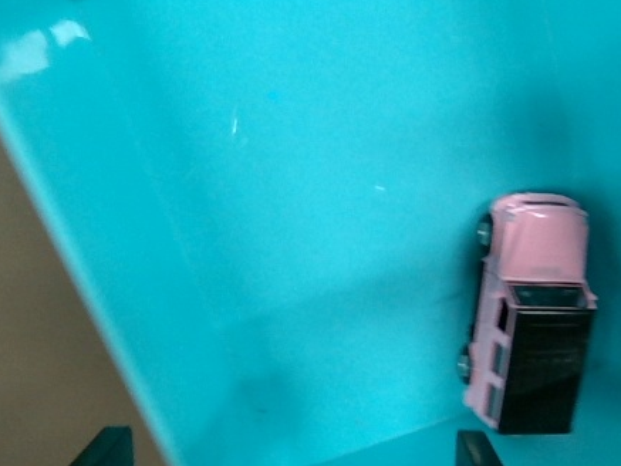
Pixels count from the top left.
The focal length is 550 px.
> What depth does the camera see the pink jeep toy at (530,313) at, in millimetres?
~244 millimetres
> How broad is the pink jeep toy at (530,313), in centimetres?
~5.5 centimetres
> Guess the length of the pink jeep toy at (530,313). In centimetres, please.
~11.7 centimetres
